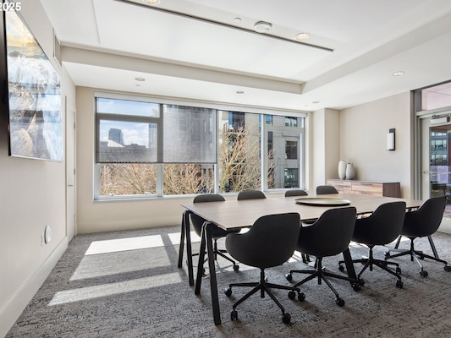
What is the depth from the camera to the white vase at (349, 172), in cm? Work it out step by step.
Opposite edges: (350, 162), (350, 180)
Real size across the view ~ 40.1 cm
Size in the image = 180 - 162 = 18 px
Focal length ~ 280 px
Depth = focal length * real size / size in the image = 280 * 40.1 / 18 = 623.8 cm
